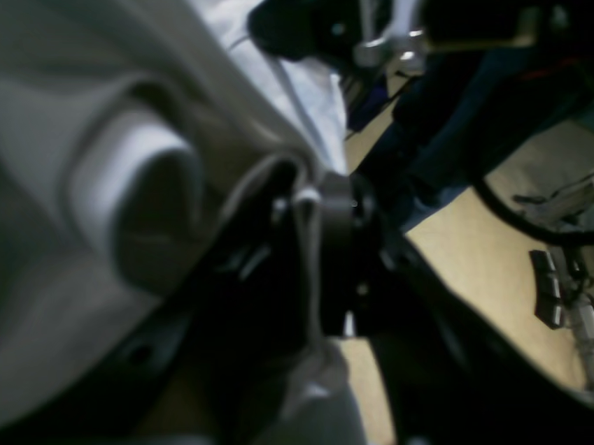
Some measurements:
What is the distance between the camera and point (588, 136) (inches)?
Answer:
~96.0 inches
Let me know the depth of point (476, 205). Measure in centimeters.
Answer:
~162.1 centimeters
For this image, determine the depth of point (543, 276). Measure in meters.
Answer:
~1.559 meters
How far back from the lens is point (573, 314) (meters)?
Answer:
~1.507 meters
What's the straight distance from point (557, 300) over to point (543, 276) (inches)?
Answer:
~4.5 inches
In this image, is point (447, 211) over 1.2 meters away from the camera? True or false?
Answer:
true
